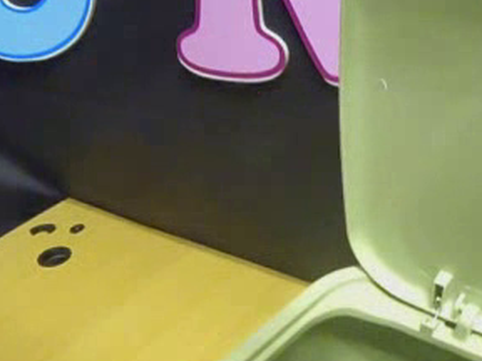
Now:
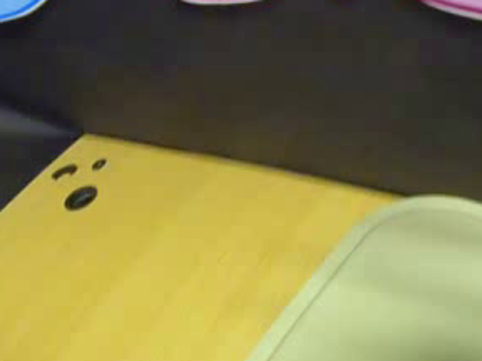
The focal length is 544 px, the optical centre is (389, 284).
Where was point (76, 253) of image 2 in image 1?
[39, 306]
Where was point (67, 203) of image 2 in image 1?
[40, 259]
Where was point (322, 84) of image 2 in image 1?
[302, 172]
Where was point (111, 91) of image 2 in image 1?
[102, 156]
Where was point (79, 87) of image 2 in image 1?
[73, 147]
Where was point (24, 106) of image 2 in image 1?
[17, 156]
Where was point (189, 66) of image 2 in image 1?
[183, 140]
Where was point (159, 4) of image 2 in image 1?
[168, 73]
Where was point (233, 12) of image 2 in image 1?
[234, 91]
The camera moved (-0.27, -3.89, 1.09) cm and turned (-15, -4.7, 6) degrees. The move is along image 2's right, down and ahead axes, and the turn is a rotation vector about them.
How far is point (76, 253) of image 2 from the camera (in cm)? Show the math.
Same point in image 1: (39, 306)
Lens distortion: too large to triangulate
Depth by eye ≈ 61.9 cm
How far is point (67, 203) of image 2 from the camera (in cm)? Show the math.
Same point in image 1: (40, 259)
Lens distortion: too large to triangulate
Depth by eye ≈ 69.3 cm
